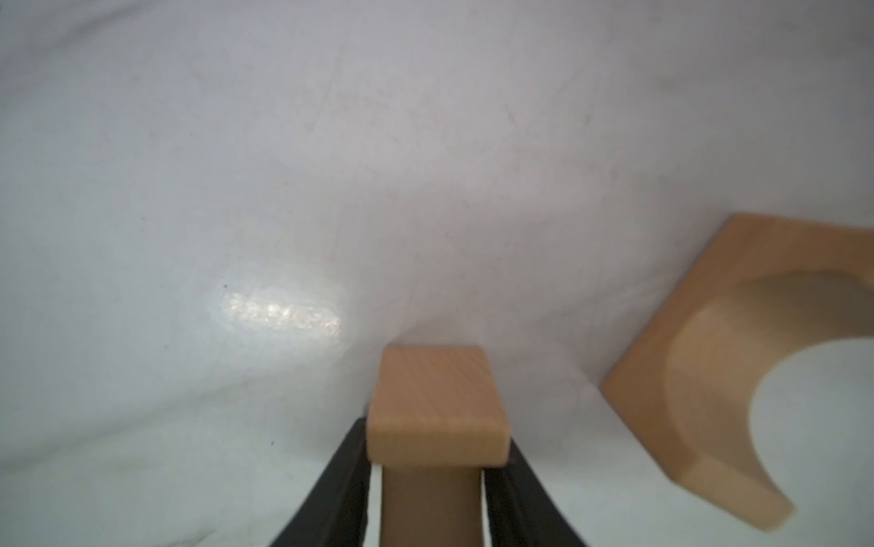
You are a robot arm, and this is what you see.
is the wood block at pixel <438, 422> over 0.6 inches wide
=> Yep
